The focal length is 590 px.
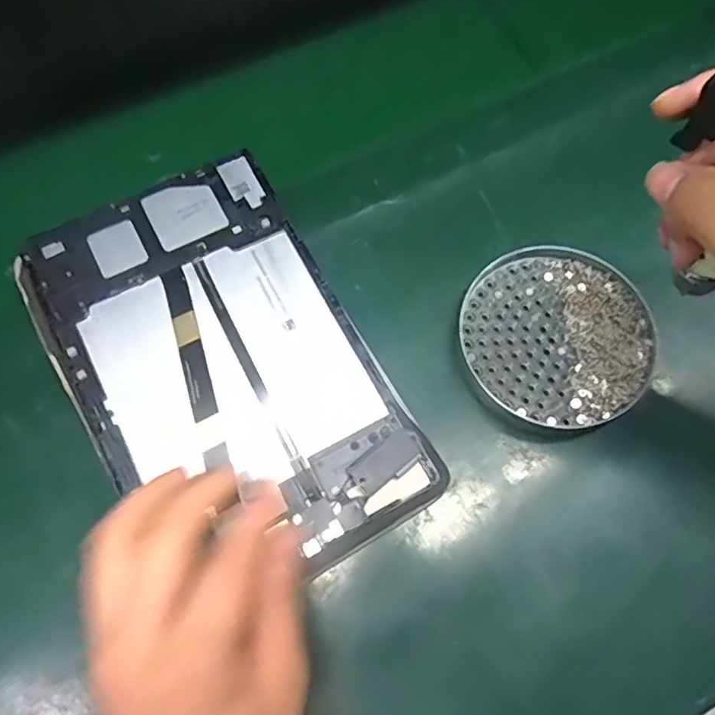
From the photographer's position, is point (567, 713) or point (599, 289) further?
point (599, 289)

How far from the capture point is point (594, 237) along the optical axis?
387 millimetres

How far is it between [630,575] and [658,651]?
39mm

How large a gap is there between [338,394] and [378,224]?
0.130 m

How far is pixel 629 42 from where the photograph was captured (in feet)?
1.781

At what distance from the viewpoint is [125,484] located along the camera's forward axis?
0.305m

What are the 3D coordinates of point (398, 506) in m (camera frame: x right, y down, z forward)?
(0.022, 0.078, 0.308)

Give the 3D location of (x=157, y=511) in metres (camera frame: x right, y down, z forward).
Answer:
(-0.082, 0.063, 0.243)

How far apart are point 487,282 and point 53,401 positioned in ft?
0.890

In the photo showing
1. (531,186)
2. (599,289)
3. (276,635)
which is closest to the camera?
(276,635)

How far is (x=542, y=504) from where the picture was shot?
1.084 feet

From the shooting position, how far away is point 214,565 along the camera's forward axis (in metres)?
0.233

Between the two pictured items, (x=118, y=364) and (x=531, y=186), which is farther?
(x=531, y=186)

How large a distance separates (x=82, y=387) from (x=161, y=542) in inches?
5.13

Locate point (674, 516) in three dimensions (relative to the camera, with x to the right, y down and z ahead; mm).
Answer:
(177, 89, 324)

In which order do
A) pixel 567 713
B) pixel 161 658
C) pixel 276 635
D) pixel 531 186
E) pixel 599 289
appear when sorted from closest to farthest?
1. pixel 161 658
2. pixel 276 635
3. pixel 567 713
4. pixel 599 289
5. pixel 531 186

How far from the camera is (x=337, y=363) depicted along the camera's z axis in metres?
0.334

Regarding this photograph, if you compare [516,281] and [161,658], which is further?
[516,281]

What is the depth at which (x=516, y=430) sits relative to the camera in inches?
13.54

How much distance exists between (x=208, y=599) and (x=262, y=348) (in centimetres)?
14.9

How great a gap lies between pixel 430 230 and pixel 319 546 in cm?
21.6

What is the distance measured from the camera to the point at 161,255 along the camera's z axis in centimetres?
35.4

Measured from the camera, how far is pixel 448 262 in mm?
392
